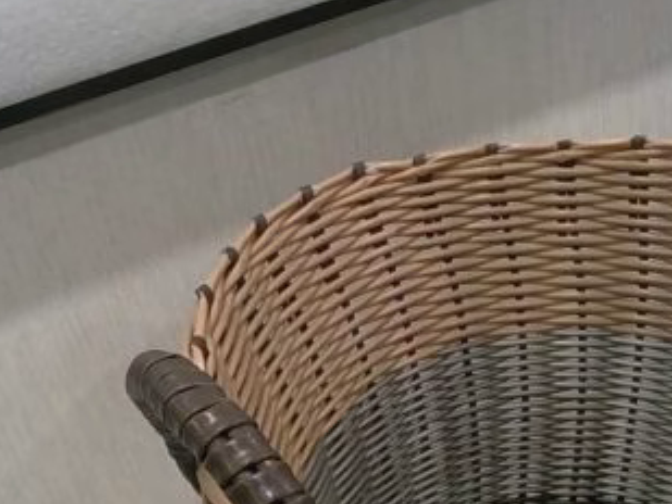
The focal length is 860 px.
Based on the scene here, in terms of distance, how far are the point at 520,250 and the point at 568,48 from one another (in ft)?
0.726

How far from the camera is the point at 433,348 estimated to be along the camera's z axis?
1.664 feet

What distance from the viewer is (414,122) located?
2.013ft

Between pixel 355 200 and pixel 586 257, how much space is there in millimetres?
136

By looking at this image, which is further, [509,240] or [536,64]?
[536,64]

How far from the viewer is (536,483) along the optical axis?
53.2cm

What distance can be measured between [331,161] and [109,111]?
15.5cm

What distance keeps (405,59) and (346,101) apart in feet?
0.163

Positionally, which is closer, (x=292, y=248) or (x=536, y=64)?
(x=292, y=248)

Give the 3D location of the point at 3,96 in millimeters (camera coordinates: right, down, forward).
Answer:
(-182, -84, 471)

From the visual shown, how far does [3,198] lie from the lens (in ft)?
1.672

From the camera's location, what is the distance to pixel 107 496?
60.2 centimetres

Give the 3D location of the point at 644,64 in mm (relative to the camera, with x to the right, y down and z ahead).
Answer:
(237, -143, 685)

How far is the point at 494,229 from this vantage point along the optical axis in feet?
1.620

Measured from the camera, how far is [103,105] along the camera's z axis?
520mm

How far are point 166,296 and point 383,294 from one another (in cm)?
16.6

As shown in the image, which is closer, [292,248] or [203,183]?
[292,248]

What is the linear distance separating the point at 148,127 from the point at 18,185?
8.6 centimetres

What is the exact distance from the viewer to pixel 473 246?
0.496m

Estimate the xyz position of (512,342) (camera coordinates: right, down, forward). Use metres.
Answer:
(0.105, 0.054, 0.511)

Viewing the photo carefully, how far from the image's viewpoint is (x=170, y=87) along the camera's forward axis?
533mm
